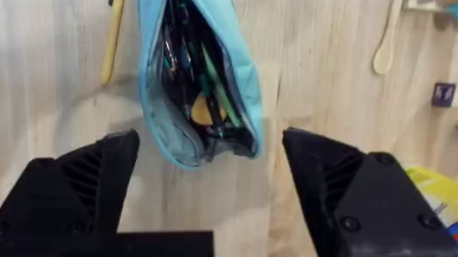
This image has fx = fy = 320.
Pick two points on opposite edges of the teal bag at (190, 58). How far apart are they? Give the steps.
Actual size ≈ 9.5 cm
Edges: (139, 71), (245, 46)
Size in pixels = √((245 - 139)² + (71 - 46)²) = 109 px
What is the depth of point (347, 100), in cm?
39.3
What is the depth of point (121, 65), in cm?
34.6
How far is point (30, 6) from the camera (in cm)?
32.3
